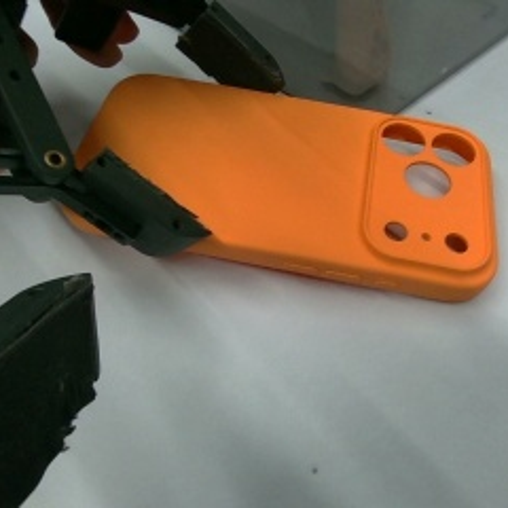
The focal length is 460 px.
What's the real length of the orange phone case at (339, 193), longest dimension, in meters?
0.15 m.
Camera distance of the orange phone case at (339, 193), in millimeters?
165 mm.
